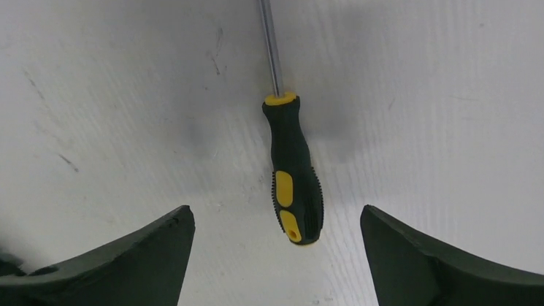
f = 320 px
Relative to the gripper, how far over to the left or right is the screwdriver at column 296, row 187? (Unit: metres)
right 0.009 meters
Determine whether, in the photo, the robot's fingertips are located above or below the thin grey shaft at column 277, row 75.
below
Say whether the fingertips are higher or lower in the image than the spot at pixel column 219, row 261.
higher
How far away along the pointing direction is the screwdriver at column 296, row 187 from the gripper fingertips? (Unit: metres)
0.014 meters
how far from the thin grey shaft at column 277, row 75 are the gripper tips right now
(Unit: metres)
0.065 meters
